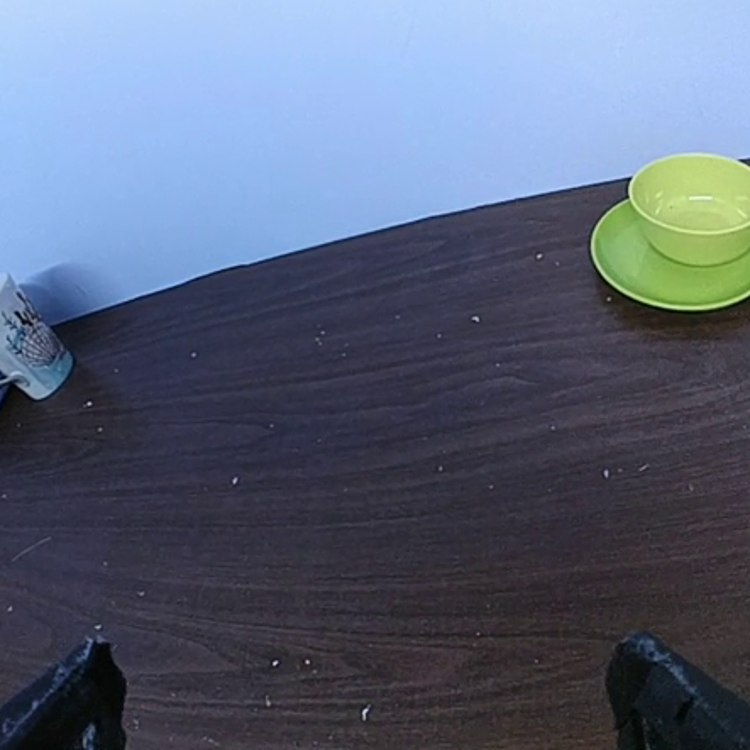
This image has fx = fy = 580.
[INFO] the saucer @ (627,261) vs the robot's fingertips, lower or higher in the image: Higher
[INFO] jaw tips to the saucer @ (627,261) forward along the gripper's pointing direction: 35 centimeters
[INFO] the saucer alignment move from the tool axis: Right 21 centimeters, up 0 centimeters
